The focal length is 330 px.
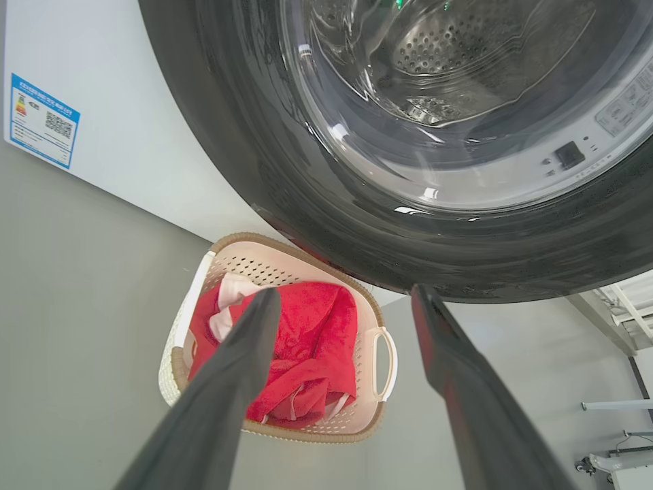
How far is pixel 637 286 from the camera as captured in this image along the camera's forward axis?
1.52 metres

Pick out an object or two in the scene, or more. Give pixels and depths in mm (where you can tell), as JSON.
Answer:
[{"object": "door", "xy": [465, 232]}, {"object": "basket", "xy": [370, 381], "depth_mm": 465}]

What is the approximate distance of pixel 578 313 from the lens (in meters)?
1.62

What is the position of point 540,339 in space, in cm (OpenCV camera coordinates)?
(81.8, 36.3, 120.6)

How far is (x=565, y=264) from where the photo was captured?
0.29 meters

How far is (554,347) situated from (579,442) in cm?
33.5

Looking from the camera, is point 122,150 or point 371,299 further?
point 371,299

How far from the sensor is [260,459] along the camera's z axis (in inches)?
17.39

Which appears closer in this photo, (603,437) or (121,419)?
(121,419)

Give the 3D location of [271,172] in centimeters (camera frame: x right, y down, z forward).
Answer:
(-5.1, -6.7, 31.3)

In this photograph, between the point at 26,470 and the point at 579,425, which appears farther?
the point at 579,425

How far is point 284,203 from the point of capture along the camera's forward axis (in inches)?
12.91

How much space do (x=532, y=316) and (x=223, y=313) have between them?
1.26m

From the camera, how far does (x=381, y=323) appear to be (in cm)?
49.8

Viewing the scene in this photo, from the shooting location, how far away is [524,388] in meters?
0.99

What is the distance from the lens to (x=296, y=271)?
18.83 inches

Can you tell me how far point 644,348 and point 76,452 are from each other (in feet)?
8.46

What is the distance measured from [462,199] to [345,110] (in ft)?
0.49
